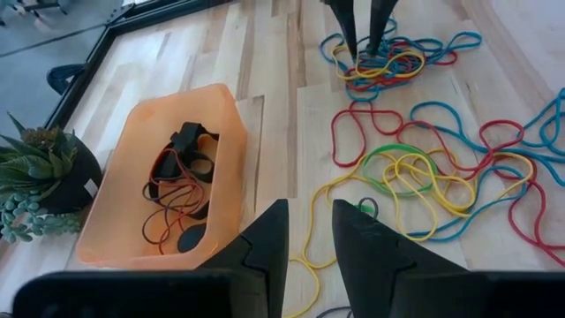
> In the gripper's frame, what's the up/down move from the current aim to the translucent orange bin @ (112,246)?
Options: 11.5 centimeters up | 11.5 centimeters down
11.5 centimeters down
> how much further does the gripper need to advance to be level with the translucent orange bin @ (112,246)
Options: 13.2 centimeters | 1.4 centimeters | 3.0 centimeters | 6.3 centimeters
13.2 centimeters
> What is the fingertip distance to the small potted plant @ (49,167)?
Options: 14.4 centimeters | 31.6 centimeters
31.6 centimeters
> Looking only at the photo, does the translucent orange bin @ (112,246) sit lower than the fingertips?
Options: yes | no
yes
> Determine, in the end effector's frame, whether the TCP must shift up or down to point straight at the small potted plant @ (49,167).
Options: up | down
down
